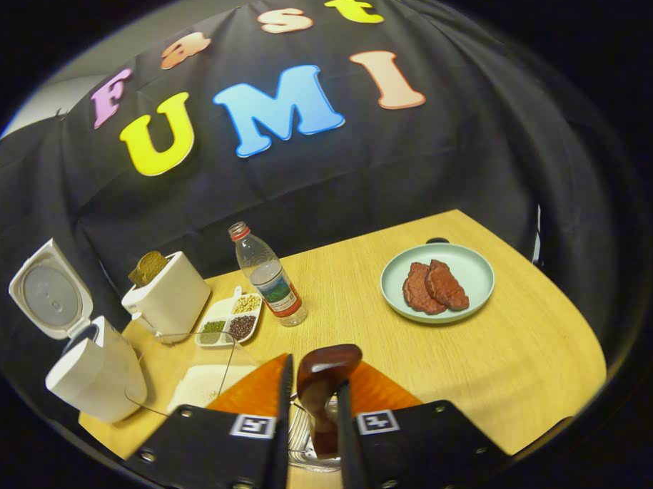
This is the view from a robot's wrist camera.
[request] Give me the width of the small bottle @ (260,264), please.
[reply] 6.0 cm
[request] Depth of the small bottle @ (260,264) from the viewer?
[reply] 35.6 cm
